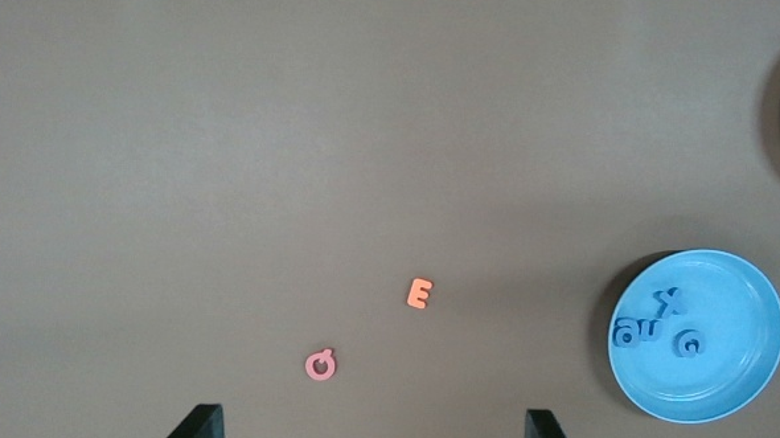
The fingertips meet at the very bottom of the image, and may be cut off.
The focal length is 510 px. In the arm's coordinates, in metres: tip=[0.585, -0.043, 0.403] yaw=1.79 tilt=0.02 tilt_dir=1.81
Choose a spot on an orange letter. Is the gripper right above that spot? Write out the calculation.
Orange letter: at (419, 293)
Where the gripper would land: (392, 263)
Gap right in the image ≈ 0.029 m
Gap up in the image ≈ -0.032 m
Image right, in the arm's axes = (cos(yaw), sin(yaw)) = (cos(1.79), sin(1.79)) = (-0.217, 0.976)
Image up, in the arm's axes = (-sin(yaw), cos(yaw)) = (-0.976, -0.217)
Move = gap right * image right + gap up * image up = 0.029 * (-0.217, 0.976) + (-0.032) * (-0.976, -0.217) = (0.025, 0.035) m
New position = tip + move = (0.585, -0.043) + (0.025, 0.035) = (0.610, -0.008) m
Distance to move = sqrt(0.025^2 + 0.035^2) = 0.043 m
Lined up (within 0.02 m)? 0.043 >= 0.02, so no
